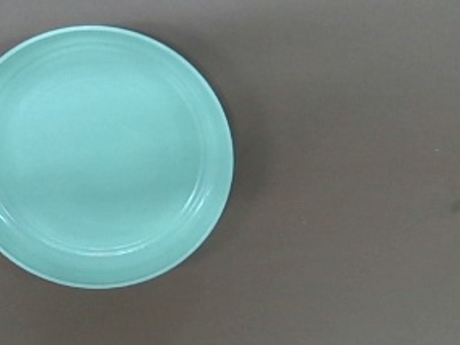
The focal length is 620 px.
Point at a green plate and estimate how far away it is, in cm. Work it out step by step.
Pixel: (96, 150)
Endpoints: (0, 251), (188, 62)
Apparent span = √((188 - 0)² + (251 - 62)²) = 267 px
Actual span ≈ 19.6 cm
Depth = focal length · actual span / apparent span = 620 · 19.6 / 267 = 45.5 cm
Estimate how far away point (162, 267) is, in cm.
46.8
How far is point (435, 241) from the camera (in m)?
0.49
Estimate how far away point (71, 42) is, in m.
0.43
